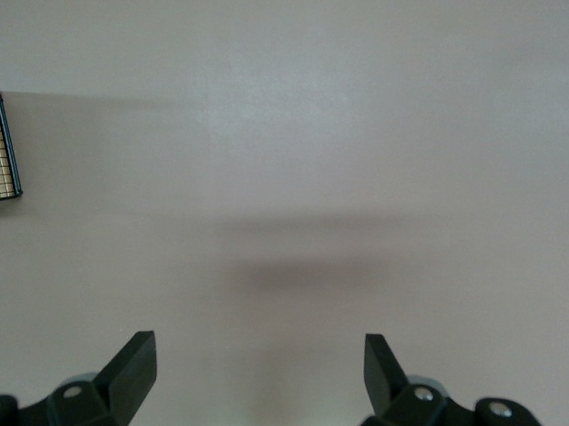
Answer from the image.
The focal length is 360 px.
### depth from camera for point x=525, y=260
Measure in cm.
I'd say 56.0 centimetres.

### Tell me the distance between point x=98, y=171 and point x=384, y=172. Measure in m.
Looks like 0.435 metres.

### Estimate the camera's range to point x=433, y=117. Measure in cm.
52.4 centimetres.

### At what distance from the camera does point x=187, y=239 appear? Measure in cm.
About 55.8 centimetres from the camera.

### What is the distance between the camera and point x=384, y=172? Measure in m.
Maybe 0.538 metres.

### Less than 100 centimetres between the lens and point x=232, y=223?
Yes.

